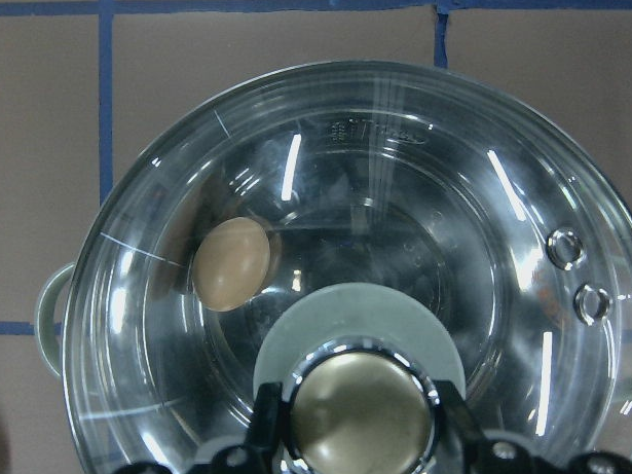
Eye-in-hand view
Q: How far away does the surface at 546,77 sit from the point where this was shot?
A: Around 13.2 inches.
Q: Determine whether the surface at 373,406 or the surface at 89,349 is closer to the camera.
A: The surface at 373,406, it seems.
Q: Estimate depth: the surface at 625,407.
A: Depth: 8.0 inches.
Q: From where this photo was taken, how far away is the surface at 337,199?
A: I'd say 11.4 inches.
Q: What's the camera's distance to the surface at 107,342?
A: It's 8.7 inches away.
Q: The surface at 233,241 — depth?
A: Depth: 11.0 inches.
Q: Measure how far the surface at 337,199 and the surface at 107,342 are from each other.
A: They're about 5.8 inches apart.
